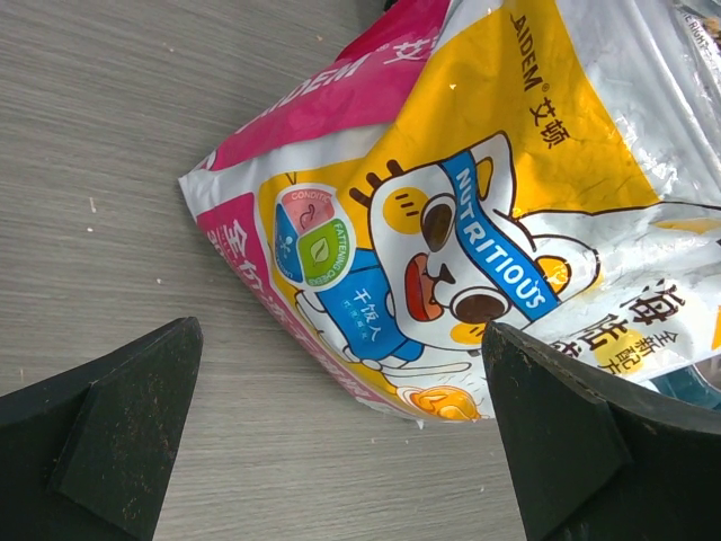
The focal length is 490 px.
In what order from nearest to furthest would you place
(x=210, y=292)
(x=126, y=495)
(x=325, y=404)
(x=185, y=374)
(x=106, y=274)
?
(x=126, y=495) < (x=185, y=374) < (x=106, y=274) < (x=210, y=292) < (x=325, y=404)

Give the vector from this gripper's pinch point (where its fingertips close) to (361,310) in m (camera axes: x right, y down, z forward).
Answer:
(0.007, 0.003, 0.111)

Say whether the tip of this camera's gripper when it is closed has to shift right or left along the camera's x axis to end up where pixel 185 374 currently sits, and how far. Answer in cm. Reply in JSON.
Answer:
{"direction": "left", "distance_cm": 4.3}

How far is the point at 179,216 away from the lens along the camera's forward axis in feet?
1.167

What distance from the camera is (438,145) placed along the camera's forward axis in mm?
215

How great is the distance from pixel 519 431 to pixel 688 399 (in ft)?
1.912

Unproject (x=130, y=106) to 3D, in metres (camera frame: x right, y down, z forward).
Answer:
(-0.170, -0.121, 0.354)

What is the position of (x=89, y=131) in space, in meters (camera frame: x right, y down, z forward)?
(-0.190, -0.098, 0.335)

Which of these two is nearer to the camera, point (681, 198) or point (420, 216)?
point (681, 198)

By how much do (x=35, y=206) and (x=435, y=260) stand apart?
0.263 metres

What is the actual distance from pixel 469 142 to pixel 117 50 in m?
0.295

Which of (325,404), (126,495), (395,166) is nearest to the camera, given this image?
(126,495)

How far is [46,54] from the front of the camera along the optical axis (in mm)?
331

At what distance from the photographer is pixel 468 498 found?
437 mm

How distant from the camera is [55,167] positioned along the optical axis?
0.319m

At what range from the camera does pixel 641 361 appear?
0.249 m

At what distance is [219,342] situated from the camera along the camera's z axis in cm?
35.2

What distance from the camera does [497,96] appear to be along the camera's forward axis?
19.3 centimetres

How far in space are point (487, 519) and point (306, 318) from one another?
29.6cm

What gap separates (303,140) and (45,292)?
19.3cm

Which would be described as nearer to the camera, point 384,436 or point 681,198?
point 681,198

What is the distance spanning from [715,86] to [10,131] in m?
0.374

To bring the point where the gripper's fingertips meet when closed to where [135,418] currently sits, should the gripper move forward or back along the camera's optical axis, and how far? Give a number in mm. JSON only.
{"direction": "back", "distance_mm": 45}

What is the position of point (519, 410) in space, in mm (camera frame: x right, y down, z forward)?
(39, 35, 121)

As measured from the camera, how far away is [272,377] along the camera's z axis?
0.367 metres

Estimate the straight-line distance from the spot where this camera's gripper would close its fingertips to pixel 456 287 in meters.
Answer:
0.081
